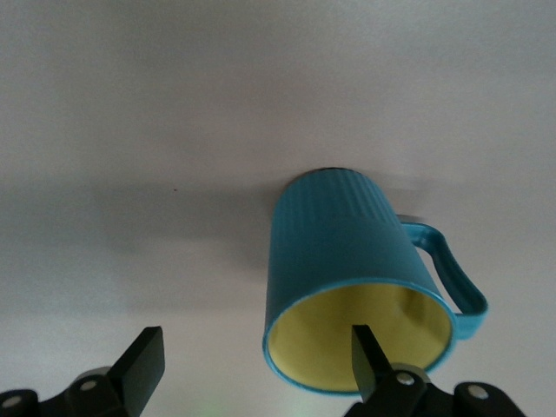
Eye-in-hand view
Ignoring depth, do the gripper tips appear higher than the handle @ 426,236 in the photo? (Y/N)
N
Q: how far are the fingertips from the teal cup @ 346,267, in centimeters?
About 6 centimeters
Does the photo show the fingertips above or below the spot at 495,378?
Above
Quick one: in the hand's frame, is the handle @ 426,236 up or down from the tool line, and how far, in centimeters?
4 centimeters up
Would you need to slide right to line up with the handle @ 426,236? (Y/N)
Y
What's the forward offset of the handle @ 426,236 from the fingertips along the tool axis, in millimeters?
About 54 millimeters
